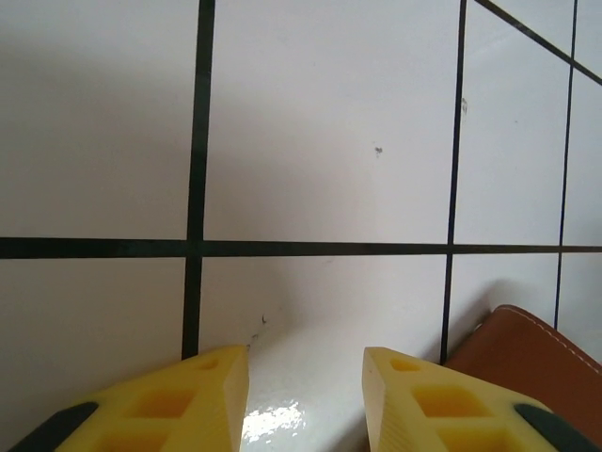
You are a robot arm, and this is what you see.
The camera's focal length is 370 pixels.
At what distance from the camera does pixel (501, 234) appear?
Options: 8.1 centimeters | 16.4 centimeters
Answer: 16.4 centimeters
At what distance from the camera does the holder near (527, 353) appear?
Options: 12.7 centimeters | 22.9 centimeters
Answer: 12.7 centimeters
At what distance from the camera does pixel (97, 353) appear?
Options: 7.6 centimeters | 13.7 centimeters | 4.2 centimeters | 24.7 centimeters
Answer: 7.6 centimeters
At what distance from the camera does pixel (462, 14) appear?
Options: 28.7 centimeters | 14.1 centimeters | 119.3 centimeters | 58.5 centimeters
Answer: 14.1 centimeters
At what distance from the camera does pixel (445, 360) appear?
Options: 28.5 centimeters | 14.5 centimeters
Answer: 14.5 centimeters
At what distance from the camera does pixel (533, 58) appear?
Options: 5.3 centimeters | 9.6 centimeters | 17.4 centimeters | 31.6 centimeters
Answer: 17.4 centimeters
